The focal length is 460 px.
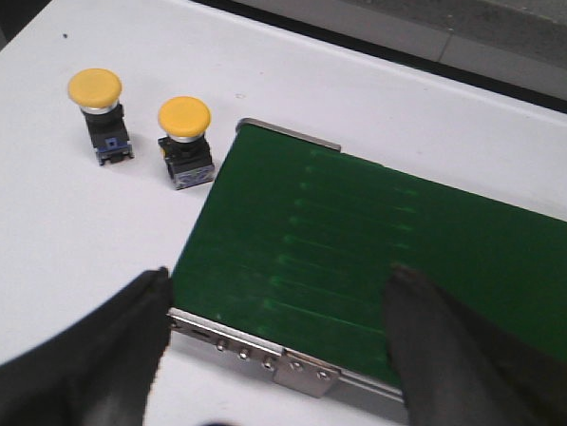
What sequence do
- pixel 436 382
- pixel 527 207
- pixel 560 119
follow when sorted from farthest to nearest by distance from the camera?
pixel 560 119, pixel 527 207, pixel 436 382

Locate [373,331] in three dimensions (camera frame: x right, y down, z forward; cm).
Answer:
(5.3, 7.0, 28.0)

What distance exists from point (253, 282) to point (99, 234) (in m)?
0.149

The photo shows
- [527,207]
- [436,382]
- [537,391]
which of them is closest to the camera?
[537,391]

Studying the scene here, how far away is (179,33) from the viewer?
1.613 ft

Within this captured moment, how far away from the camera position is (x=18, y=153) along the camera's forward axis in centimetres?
39.3

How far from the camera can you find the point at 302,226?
0.310m

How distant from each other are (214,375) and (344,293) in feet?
0.357

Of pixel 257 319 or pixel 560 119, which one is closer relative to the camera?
pixel 257 319

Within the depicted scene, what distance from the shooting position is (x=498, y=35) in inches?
17.48

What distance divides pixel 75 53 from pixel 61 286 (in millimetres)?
249

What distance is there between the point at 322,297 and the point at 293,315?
0.021 meters

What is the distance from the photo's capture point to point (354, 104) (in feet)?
1.529

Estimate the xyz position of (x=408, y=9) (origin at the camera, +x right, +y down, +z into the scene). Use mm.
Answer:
(123, -198, 451)

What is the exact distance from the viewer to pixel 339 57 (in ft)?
1.639

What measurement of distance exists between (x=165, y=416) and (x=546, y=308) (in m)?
0.251

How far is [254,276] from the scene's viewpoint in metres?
0.288

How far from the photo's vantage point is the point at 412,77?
19.52 inches

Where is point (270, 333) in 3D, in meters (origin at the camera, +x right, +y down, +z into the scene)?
(-0.008, 0.069, 0.271)

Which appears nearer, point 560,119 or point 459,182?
point 459,182

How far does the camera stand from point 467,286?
30.2 cm

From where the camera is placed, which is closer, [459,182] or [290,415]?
[290,415]
